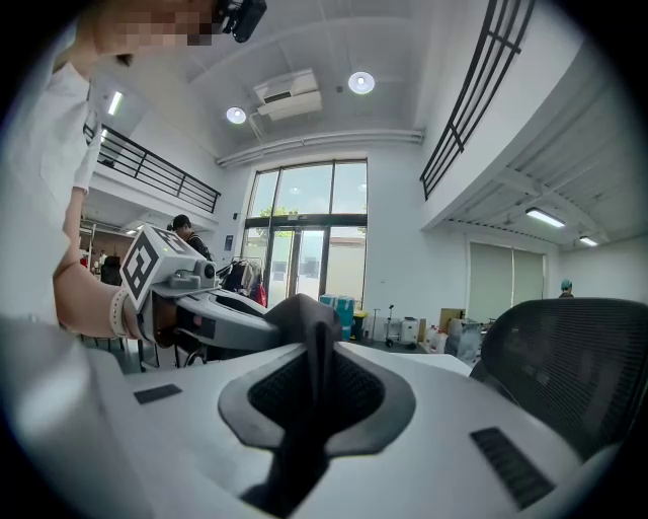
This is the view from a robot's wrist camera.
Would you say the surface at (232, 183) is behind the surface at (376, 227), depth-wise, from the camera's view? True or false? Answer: True.
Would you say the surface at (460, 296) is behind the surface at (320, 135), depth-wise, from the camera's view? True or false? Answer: False.
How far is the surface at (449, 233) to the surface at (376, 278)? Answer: My estimate is 1.88m.
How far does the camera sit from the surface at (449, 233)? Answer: The depth is 2.70m.
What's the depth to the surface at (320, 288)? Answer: Its depth is about 3.50m.
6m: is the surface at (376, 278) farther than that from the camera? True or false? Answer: False.
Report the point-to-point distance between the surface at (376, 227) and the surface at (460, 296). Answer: 2.33m
